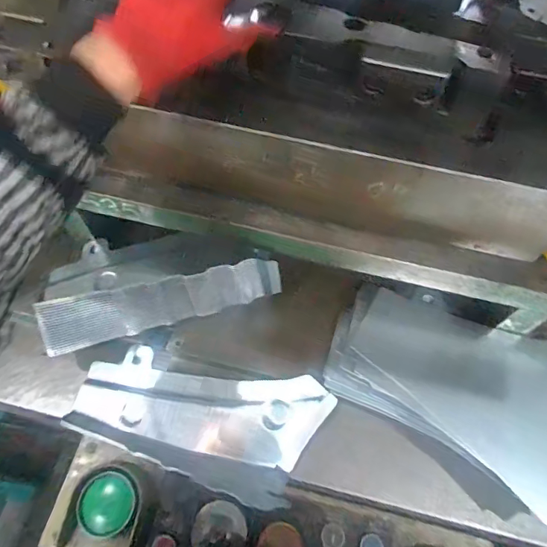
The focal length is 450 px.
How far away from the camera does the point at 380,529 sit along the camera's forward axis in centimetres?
61.3

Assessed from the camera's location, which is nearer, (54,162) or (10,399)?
(54,162)

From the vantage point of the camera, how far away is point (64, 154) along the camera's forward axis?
286 millimetres

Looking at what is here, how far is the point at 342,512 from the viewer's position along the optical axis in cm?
61.7

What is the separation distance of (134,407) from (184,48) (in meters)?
0.452

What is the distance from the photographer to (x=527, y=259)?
18.88 inches

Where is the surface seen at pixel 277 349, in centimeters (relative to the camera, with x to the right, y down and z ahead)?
(0.7, 9.8, 62.3)

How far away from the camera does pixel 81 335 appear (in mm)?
578

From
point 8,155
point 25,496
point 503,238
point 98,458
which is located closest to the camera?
point 8,155

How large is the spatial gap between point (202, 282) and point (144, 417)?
189mm

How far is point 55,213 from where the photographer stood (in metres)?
0.310

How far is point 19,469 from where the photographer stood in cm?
119.5

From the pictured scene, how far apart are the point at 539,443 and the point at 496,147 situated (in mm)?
357

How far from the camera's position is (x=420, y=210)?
1.550 ft

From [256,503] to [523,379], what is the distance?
0.358 meters

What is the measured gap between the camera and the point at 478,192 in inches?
17.00

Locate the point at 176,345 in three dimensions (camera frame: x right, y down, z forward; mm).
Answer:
(-126, 92, 621)

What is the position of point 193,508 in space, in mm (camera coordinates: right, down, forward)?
(-100, 295, 618)

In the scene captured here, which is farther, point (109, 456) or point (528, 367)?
point (109, 456)

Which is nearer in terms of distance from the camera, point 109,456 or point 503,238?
point 503,238

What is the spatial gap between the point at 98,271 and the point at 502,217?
1.594ft

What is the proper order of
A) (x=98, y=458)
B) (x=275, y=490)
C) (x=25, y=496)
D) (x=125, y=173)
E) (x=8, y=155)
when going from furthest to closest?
1. (x=25, y=496)
2. (x=98, y=458)
3. (x=275, y=490)
4. (x=125, y=173)
5. (x=8, y=155)

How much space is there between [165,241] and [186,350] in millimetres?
146
